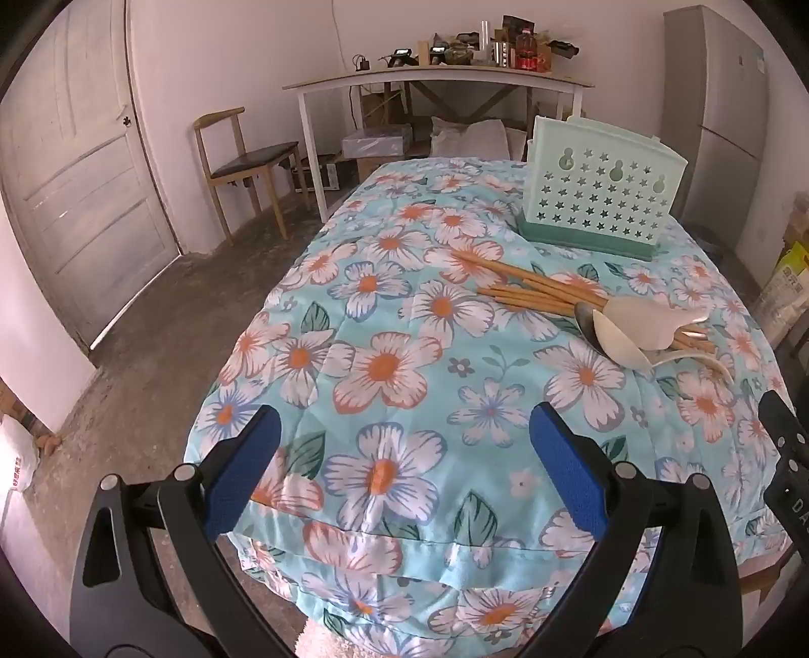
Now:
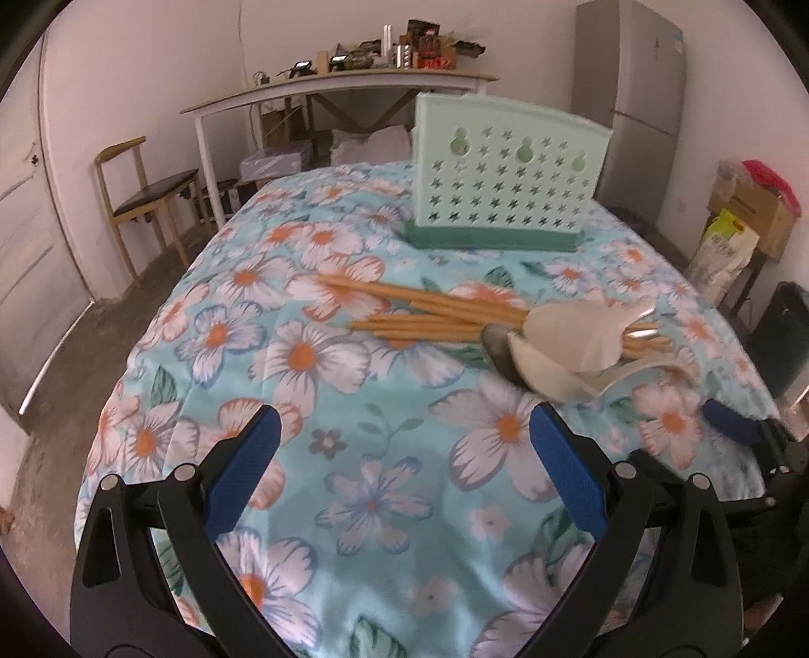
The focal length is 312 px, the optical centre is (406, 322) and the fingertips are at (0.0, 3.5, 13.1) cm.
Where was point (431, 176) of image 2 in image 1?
[542, 183]
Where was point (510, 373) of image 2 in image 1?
[592, 340]
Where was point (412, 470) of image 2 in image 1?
[519, 393]
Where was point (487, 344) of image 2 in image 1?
[577, 318]
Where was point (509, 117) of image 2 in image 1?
[606, 142]
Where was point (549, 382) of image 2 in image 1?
[619, 351]
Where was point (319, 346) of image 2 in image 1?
[456, 301]
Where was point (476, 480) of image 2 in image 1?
[561, 406]
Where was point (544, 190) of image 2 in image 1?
[629, 205]
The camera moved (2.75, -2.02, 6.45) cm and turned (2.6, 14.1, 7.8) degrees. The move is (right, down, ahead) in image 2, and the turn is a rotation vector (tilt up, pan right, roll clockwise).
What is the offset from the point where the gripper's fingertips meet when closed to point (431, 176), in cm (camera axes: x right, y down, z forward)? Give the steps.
Match in image 1: (542, 183)
Lens distortion: too large to triangulate
Estimated depth ~ 23.7 cm
Right of the camera ~ 2.1 cm
Down from the camera ~ -12.0 cm
Offset = (right, down, depth) - fingertips = (2.1, -12.0, 23.7) - (0.0, 3.5, 13.1) = (2.1, -15.5, 10.6) cm
Is that point where the fingertips would close? no
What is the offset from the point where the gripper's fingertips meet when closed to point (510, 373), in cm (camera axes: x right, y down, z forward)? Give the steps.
Match in image 1: (592, 340)
Lens distortion: too large to triangulate
Estimated depth ~ 14.6 cm
Right of the camera ~ 5.1 cm
Down from the camera ~ 2.5 cm
Offset = (right, down, depth) - fingertips = (5.1, 2.5, 14.6) - (0.0, 3.5, 13.1) = (5.1, -1.0, 1.5) cm
Is that point where the fingertips would close? no
